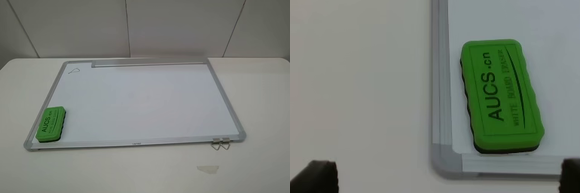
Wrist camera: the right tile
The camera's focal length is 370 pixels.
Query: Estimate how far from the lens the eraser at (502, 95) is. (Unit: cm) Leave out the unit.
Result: 36.3
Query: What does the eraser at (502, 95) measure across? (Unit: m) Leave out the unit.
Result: 0.067
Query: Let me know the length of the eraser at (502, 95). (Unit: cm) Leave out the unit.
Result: 12.0
